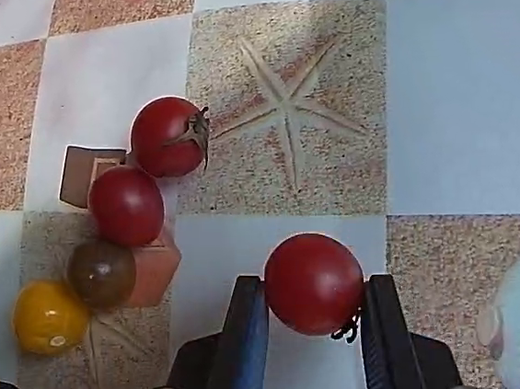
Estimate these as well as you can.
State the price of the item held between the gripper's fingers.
Can't tell from the photo.

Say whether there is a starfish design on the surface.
Yes, there is.

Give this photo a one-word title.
Tomatoes

the red tomato seen at (313, 282), width
Round it.
2 centimetres

